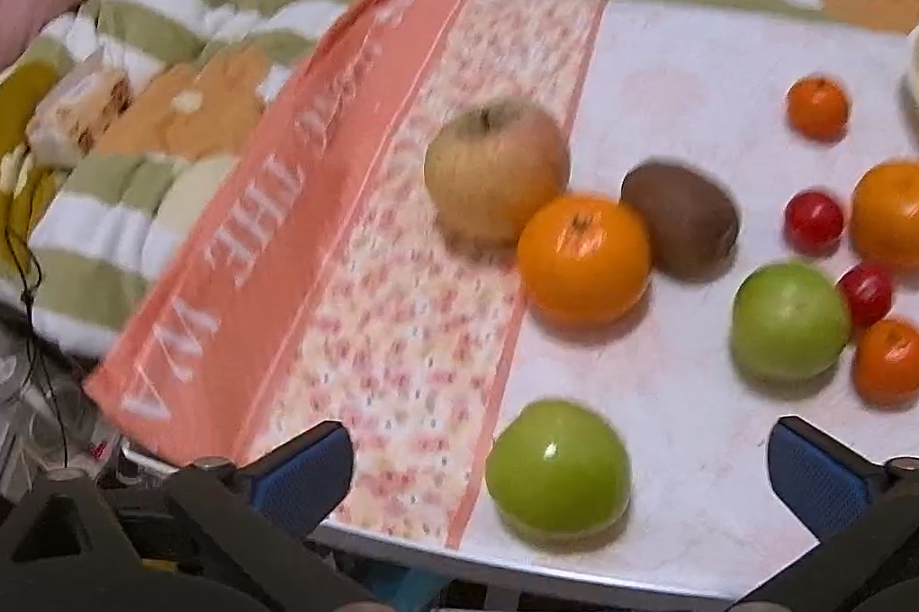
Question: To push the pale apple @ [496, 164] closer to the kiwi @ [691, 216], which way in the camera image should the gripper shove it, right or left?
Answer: right

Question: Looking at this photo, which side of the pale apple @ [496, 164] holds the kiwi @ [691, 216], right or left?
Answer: right

